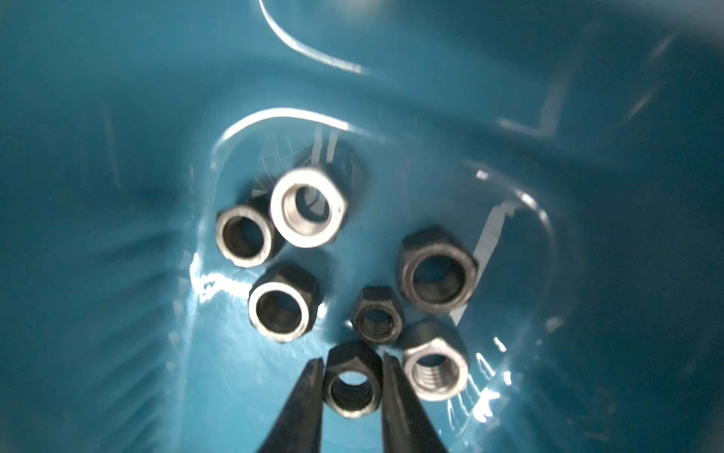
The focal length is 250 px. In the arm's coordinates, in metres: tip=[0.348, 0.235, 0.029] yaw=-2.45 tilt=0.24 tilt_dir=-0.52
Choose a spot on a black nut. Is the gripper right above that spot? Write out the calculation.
Black nut: pixel (353, 385)
Where the gripper would land: (360, 346)
Gap right in the image ≈ -0.001 m
Gap up in the image ≈ -0.006 m
Image right, in the arm's axes = (cos(yaw), sin(yaw)) = (cos(-2.45), sin(-2.45)) = (-0.770, -0.638)
Image up, in the arm's axes = (-sin(yaw), cos(yaw)) = (0.638, -0.770)
Move = gap right × image right + gap up × image up = -0.001 × (-0.770, -0.638) + (-0.006) × (0.638, -0.770) = (-0.003, 0.005) m
New position = tip + move = (0.348, 0.235) + (-0.003, 0.005) = (0.345, 0.240) m
Length of the move = √((-0.003)² + 0.005²) = 0.006 m
Lined up (within 0.02 m)? 0.006 < 0.02, so yes
